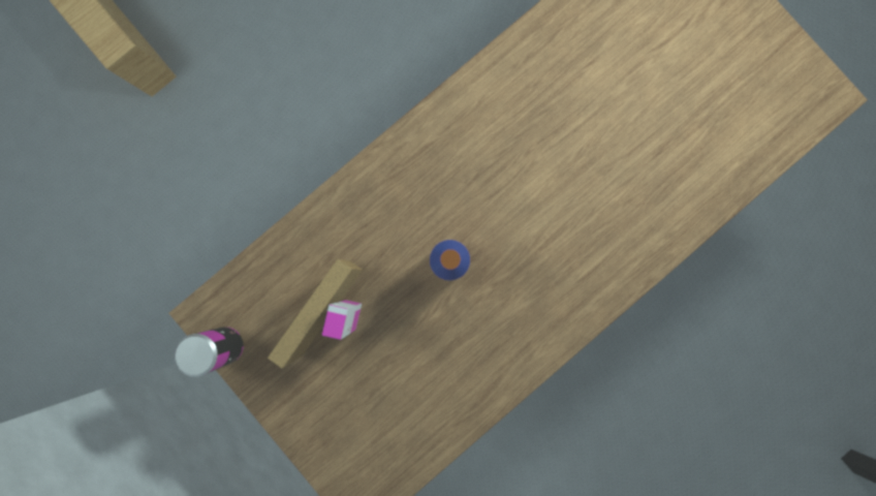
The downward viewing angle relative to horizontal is 87°.
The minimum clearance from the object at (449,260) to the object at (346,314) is 13.8 cm.
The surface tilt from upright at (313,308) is 90°.
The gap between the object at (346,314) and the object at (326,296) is 0.7 cm.
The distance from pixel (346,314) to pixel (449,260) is 17.4 cm.
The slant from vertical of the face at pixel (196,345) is 90°.
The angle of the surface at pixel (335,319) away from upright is 90°.
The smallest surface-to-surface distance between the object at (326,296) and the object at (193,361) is 7.9 cm.
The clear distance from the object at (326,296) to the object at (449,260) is 12.0 cm.
